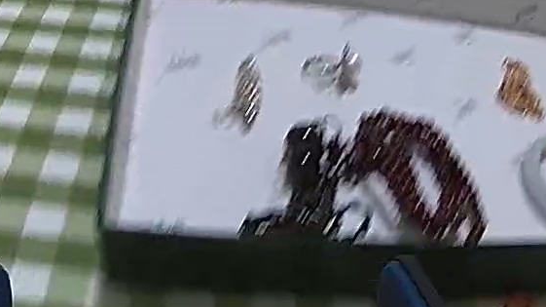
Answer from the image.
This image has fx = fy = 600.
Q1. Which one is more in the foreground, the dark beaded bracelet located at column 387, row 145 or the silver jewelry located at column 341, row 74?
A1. dark beaded bracelet

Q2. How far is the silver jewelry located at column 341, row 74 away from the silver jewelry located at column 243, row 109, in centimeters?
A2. 6.3

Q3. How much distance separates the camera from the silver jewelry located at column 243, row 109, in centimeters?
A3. 27.7

